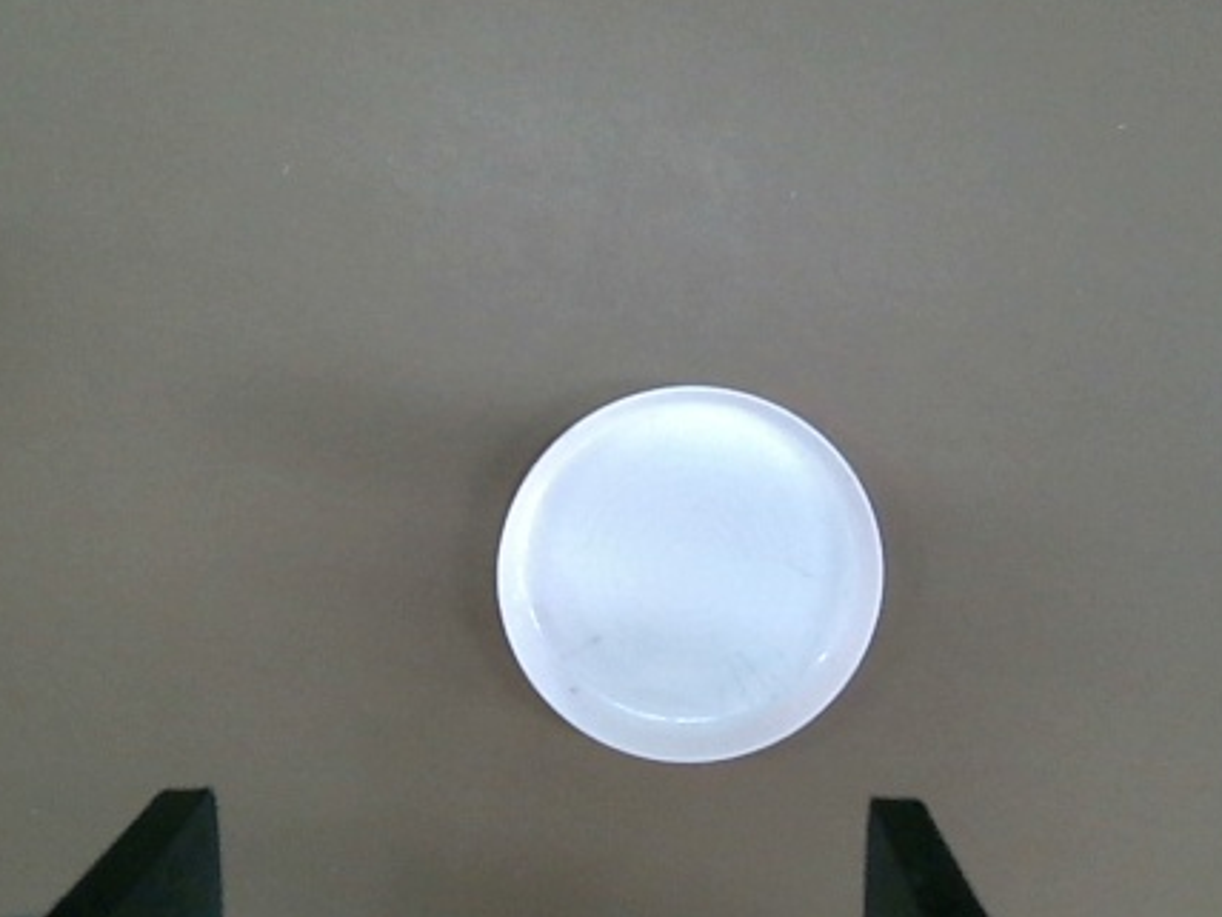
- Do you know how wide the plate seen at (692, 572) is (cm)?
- Approximately 18.4 centimeters
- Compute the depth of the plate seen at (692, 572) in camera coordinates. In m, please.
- Approximately 0.541 meters
